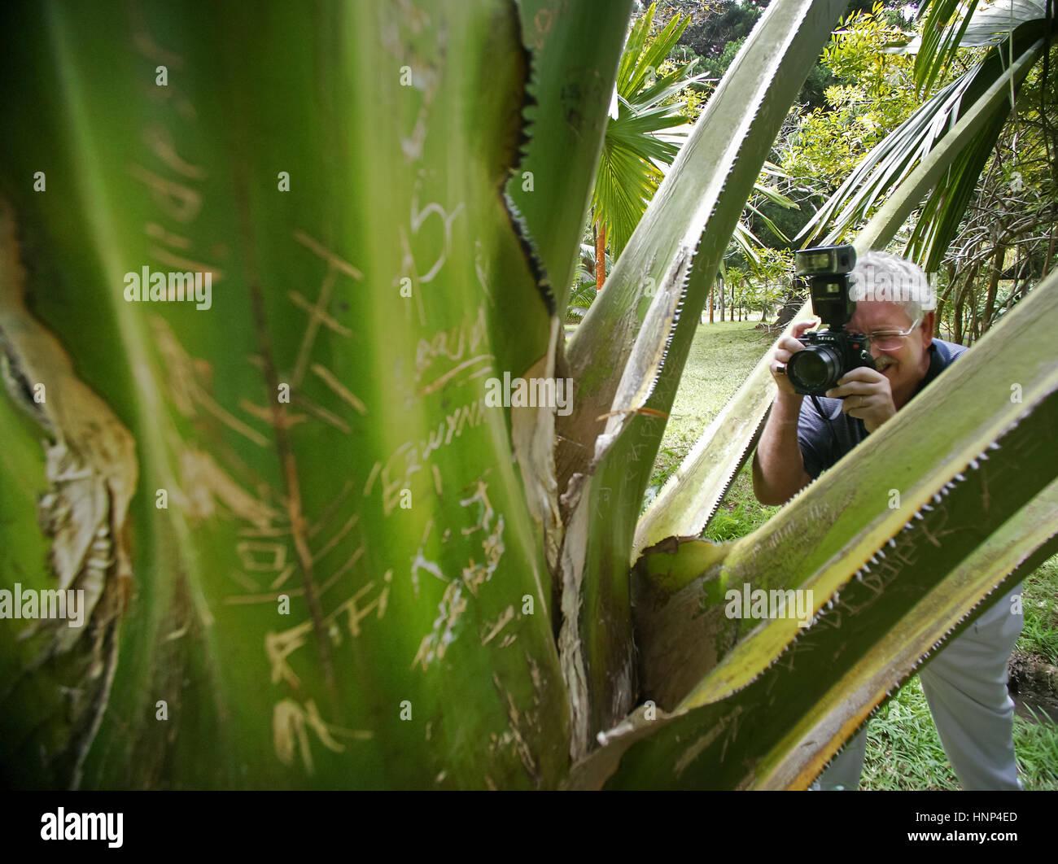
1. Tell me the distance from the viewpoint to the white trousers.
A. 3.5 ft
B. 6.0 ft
B.
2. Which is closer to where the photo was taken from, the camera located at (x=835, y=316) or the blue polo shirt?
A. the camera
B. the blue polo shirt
A.
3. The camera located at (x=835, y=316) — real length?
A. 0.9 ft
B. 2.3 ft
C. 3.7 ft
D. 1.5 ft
A.
